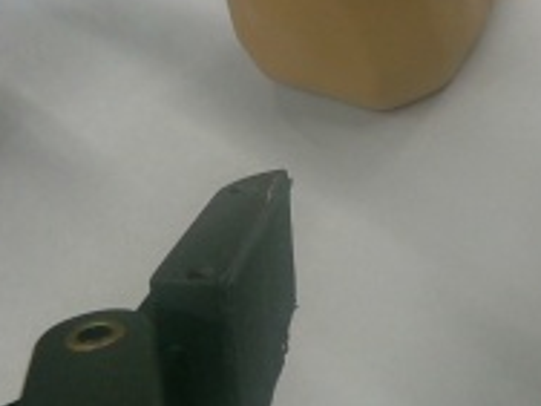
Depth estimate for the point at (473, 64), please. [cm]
18.0cm
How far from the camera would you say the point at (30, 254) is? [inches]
7.8in
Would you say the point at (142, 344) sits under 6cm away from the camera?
No
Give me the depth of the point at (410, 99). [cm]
17.4cm
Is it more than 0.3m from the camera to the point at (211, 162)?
No
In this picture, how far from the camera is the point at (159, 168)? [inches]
7.9in
